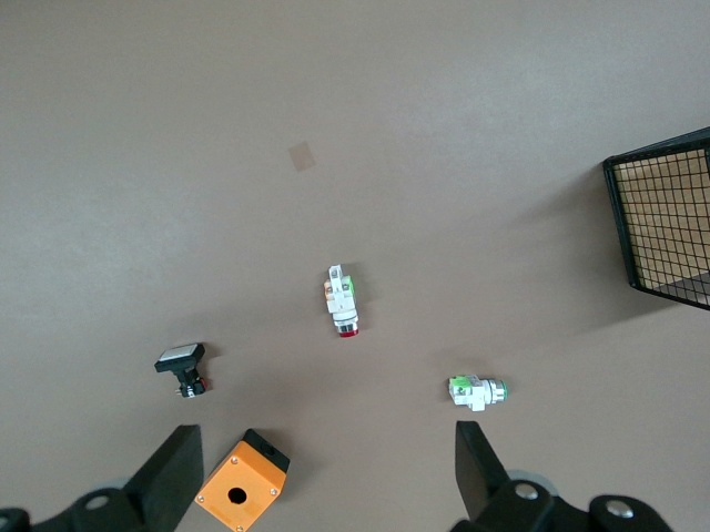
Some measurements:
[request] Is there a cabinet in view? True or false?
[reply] False
[request] Where in the image do you see the orange box, and how far from the camera (in centimeters)?
[reply] 242,484, 49.2 cm
[request] Does the point at 315,276 lie beyond 81 cm of the camera? True or false?
[reply] False
[request] Range to the point at 378,422? (in centimeters)
[reply] 54.6
